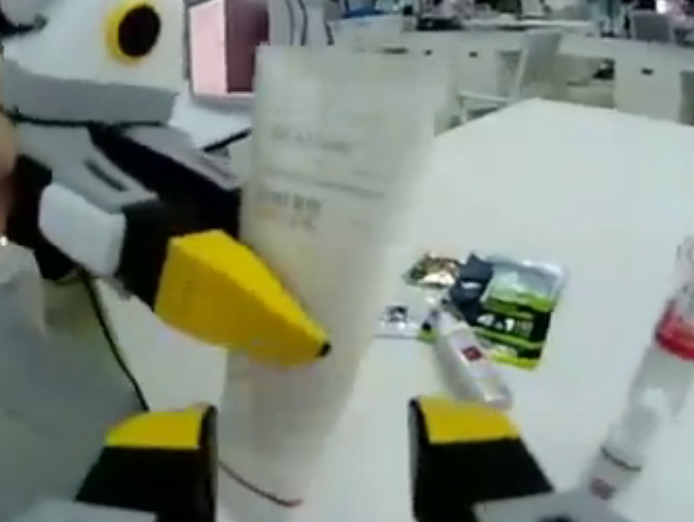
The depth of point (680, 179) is 0.57 metres.
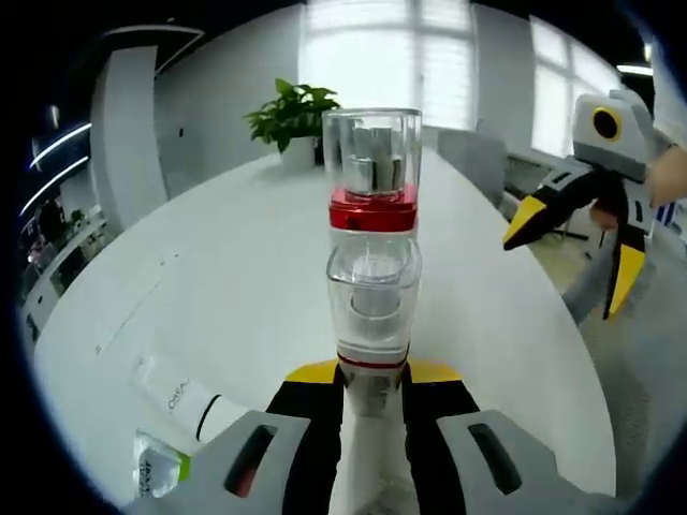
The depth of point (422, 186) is 0.56 metres.
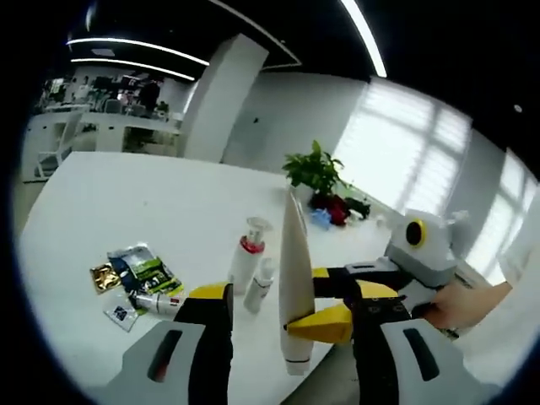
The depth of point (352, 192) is 1.67 metres.
